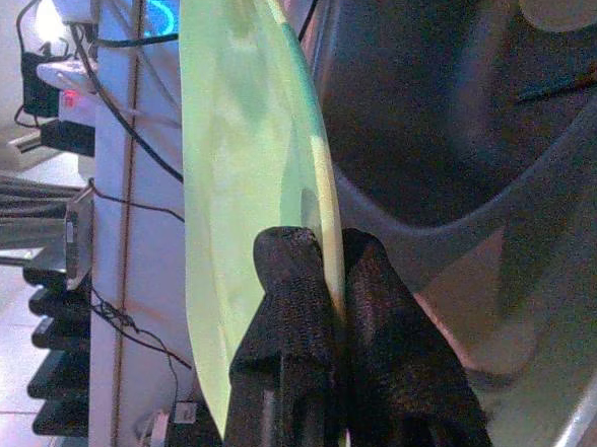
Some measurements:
Report the depth value at the green plate at (239, 154).
A) 0.083 m
B) 0.181 m
C) 0.057 m
D) 0.123 m
Answer:
B)
Report the depth value at the point at (503, 228).
A) 0.135 m
B) 0.073 m
Answer:
A)
Report the depth value at the point at (511, 242).
A) 0.257 m
B) 0.512 m
C) 1.018 m
D) 0.129 m
Answer:
D)
